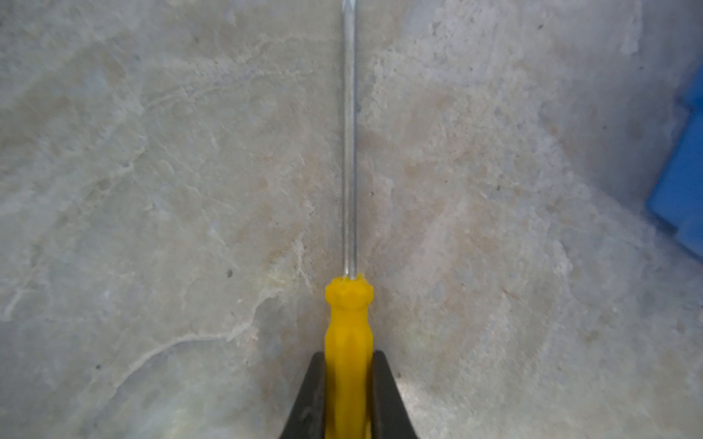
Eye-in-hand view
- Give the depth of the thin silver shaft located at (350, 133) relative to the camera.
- Around 3.7 in.
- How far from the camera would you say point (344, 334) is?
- Around 3.3 in.
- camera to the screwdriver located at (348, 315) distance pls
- Around 3.3 in.
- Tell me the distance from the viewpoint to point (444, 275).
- Around 3.9 in.
